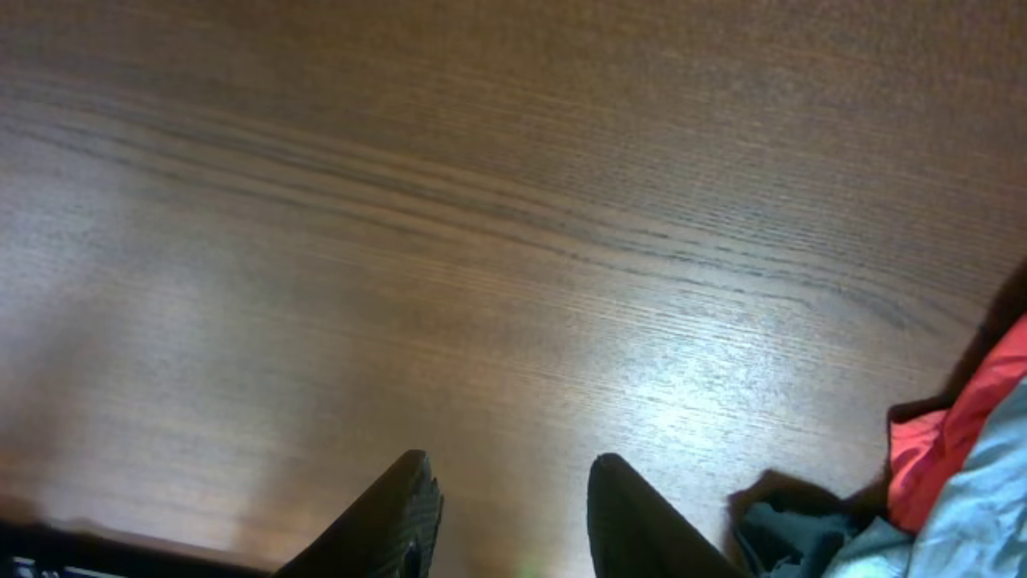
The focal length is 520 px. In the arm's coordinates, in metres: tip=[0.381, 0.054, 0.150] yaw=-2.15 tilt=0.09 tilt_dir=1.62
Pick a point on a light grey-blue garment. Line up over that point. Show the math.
Light grey-blue garment: at (868, 546)
Going straight down, the gripper lands at: (538, 202)
Error right in the picture ≈ 0.196 m
Error up in the picture ≈ -0.193 m
Picture right, in the arm's axes = (cos(yaw), sin(yaw)) = (cos(-2.15), sin(-2.15)) = (-0.547, -0.837)
Picture up, in the arm's axes = (-sin(yaw), cos(yaw)) = (0.837, -0.547)
Move = error right · picture right + error up · picture up = 0.196 · (-0.547, -0.837) + (-0.193) · (0.837, -0.547) = (-0.269, -0.058) m
Target = tip + move = (0.381, 0.054) + (-0.269, -0.058) = (0.112, -0.004) m
Distance to move = √((-0.269)² + (-0.058)²) = 0.275 m
Lined up already (within 0.02 m)? 0.275 ≥ 0.02, so no
